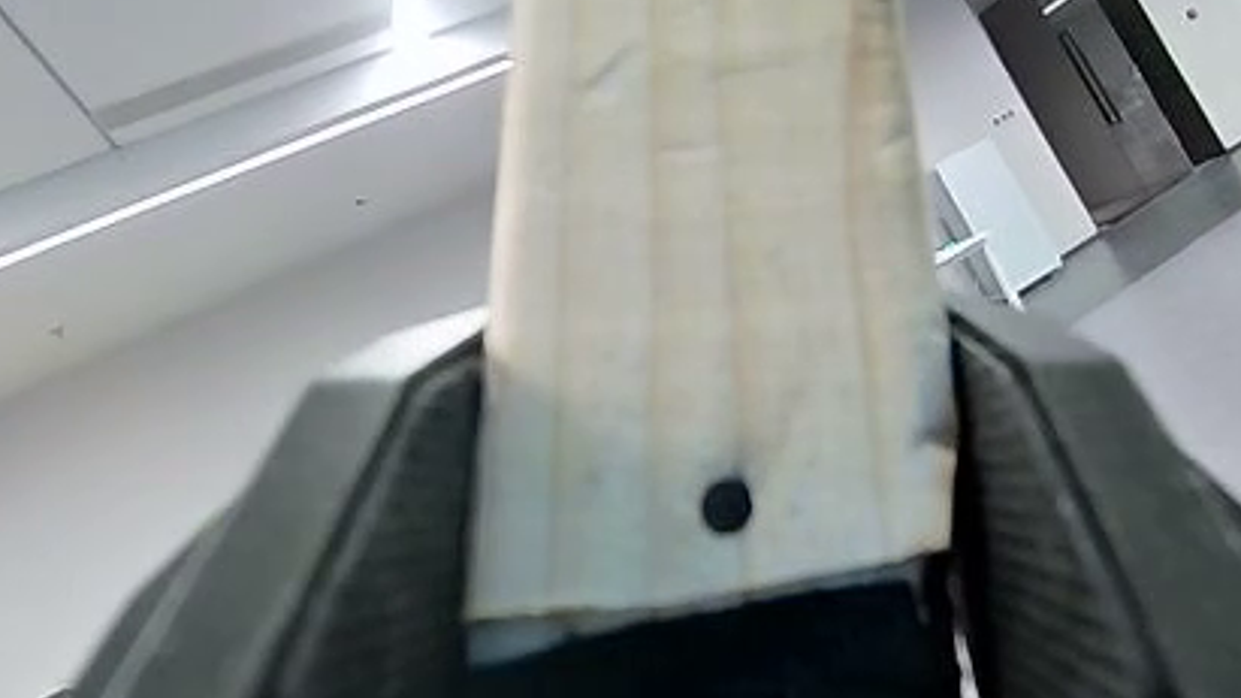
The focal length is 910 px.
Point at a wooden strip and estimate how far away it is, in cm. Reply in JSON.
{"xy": [714, 300], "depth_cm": 7.9}
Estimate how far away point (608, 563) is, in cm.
7.4
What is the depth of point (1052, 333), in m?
0.077
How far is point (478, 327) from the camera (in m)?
0.082
